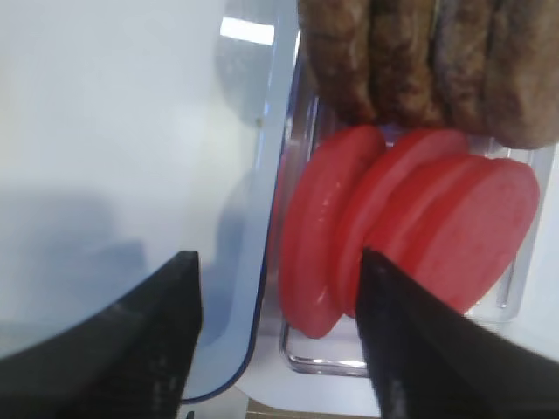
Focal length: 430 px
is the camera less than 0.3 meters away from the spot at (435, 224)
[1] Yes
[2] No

1

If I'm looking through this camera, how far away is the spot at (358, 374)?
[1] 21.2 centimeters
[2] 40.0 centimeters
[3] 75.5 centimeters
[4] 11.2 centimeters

1

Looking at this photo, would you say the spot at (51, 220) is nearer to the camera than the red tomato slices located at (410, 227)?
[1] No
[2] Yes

1

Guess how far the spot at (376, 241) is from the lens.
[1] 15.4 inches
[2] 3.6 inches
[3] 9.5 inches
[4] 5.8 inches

4

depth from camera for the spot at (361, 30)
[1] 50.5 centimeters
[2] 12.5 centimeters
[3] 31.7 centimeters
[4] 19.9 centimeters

2

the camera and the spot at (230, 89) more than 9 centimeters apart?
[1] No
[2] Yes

2

